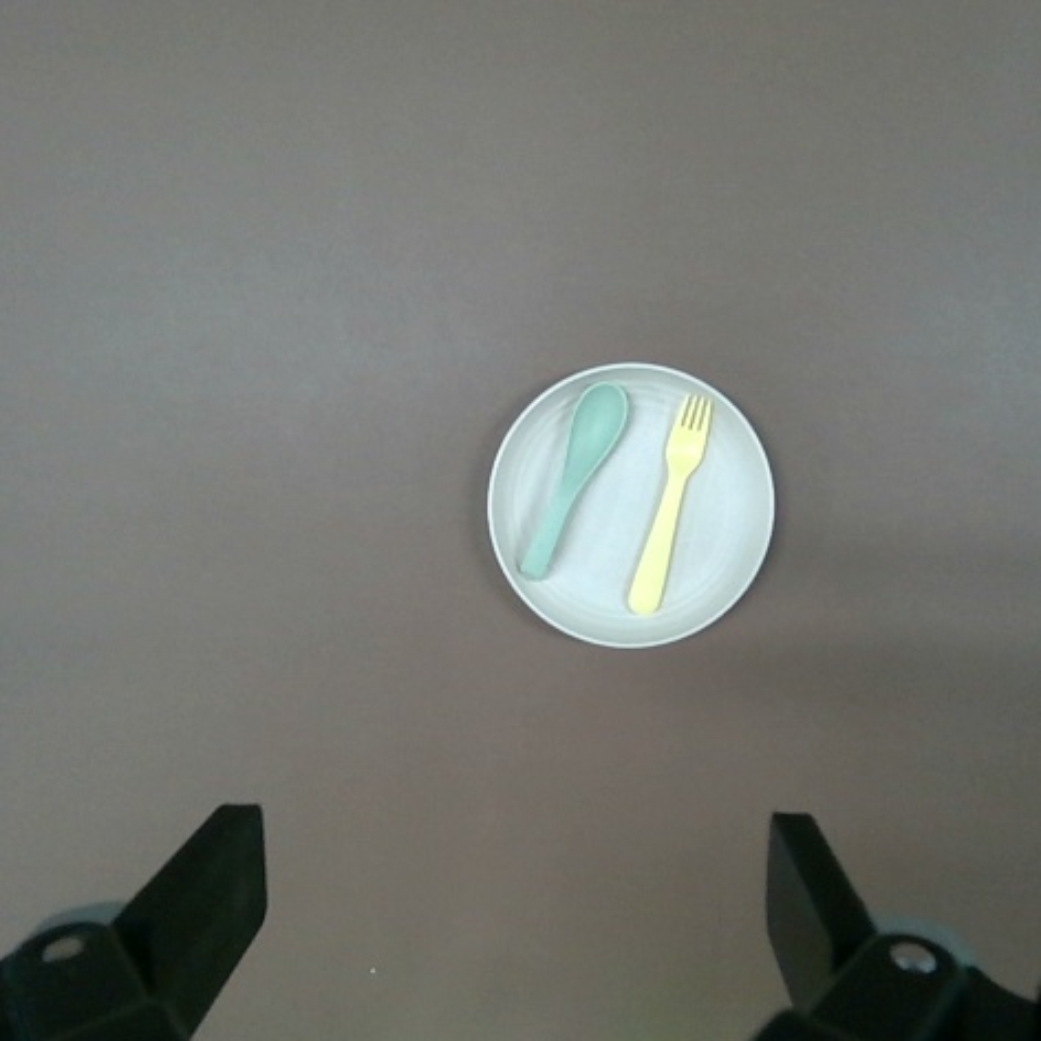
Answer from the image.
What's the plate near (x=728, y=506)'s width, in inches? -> 8.0 in.
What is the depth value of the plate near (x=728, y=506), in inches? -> 24.2 in.
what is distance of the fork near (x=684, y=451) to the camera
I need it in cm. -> 60.7 cm.
